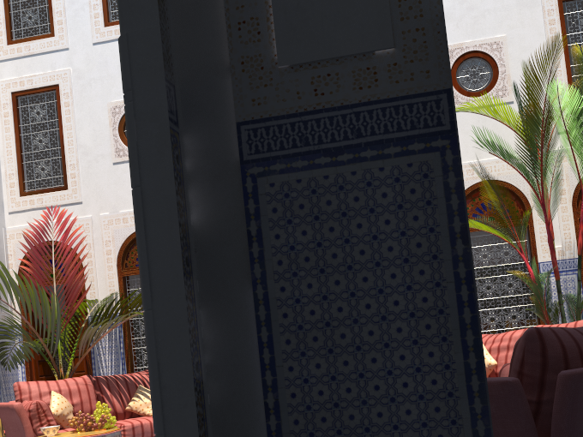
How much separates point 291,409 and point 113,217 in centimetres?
547

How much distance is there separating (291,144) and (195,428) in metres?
0.66

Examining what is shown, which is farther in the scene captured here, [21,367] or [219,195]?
[21,367]

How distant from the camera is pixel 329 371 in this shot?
1578mm

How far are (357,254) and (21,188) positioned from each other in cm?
605

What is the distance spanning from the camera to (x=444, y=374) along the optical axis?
1.53 m

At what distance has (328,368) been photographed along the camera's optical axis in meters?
1.58

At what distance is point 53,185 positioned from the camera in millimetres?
9576

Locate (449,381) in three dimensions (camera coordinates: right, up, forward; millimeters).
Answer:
(329, -338, 1520)

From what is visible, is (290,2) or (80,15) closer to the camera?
(290,2)

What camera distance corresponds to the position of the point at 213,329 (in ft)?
5.45

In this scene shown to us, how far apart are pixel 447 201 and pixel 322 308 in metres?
0.35

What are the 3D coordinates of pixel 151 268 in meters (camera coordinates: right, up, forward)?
(-0.26, -0.09, 1.40)

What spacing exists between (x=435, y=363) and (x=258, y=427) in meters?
0.41

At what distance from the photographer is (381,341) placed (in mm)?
1564

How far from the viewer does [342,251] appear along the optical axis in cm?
161

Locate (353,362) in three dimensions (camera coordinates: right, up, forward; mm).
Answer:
(132, -306, 1569)

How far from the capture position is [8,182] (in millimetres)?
7082

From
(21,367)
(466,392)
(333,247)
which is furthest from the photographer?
(21,367)

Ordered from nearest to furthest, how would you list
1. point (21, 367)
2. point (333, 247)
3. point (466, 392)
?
1. point (466, 392)
2. point (333, 247)
3. point (21, 367)

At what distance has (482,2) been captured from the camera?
251 inches

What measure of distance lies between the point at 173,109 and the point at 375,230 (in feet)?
1.73

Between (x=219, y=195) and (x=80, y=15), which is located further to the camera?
(x=80, y=15)
